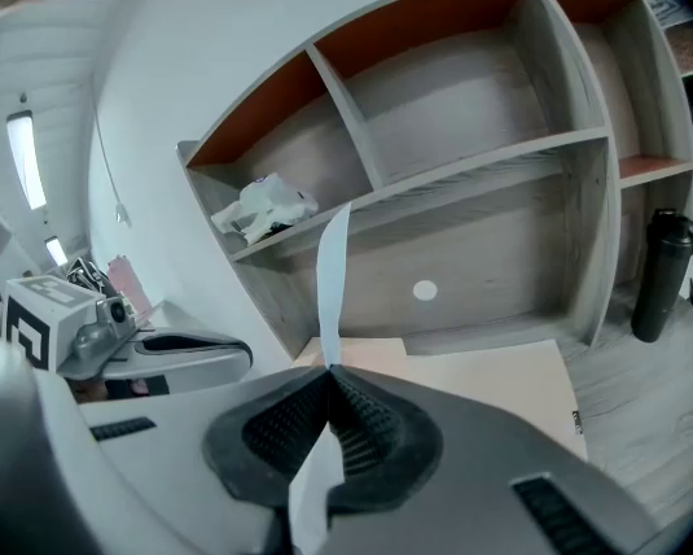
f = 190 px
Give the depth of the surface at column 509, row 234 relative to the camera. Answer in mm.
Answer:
about 295 mm
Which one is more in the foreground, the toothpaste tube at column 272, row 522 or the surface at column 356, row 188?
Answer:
no toothpaste tube in view
